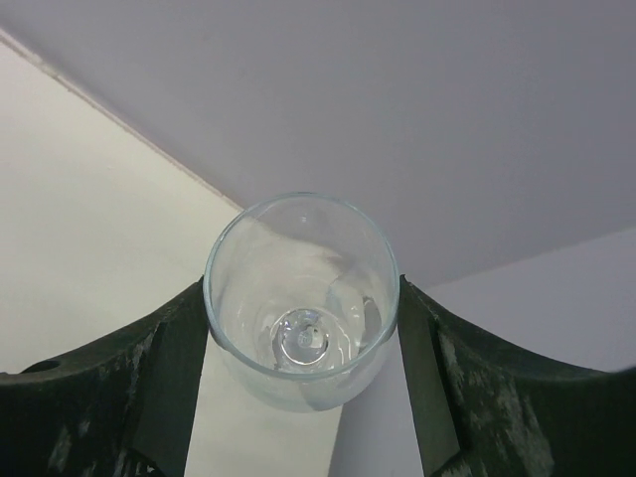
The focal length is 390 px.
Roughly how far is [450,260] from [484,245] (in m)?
0.054

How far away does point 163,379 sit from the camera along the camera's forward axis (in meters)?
0.101

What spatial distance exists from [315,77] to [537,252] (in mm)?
331

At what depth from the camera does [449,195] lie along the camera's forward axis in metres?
0.441

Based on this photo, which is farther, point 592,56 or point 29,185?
point 29,185

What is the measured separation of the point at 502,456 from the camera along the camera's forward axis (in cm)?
6.6

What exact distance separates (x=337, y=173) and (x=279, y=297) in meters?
0.301

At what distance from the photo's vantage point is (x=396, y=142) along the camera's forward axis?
405 millimetres

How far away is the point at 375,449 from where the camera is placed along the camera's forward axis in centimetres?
48.7

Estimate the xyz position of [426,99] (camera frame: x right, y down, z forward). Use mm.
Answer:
(99, -131, 361)

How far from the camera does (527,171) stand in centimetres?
39.2

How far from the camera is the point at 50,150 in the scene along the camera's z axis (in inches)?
15.79

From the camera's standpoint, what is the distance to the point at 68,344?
1.162 ft

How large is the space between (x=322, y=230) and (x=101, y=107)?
0.418m

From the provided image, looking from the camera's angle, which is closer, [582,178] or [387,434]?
[582,178]

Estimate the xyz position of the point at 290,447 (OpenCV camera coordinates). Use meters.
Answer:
(-0.036, 0.246, 0.461)

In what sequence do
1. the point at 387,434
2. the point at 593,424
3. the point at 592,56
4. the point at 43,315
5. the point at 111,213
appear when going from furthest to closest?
the point at 387,434 → the point at 111,213 → the point at 43,315 → the point at 592,56 → the point at 593,424
